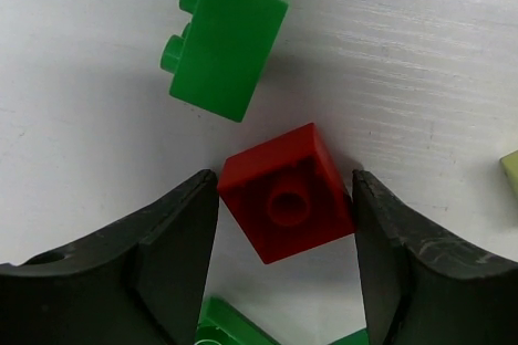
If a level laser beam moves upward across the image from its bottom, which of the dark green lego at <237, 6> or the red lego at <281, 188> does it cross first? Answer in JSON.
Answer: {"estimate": "the red lego"}
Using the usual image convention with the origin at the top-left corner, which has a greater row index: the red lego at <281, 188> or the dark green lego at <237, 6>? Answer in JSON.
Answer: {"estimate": "the red lego"}
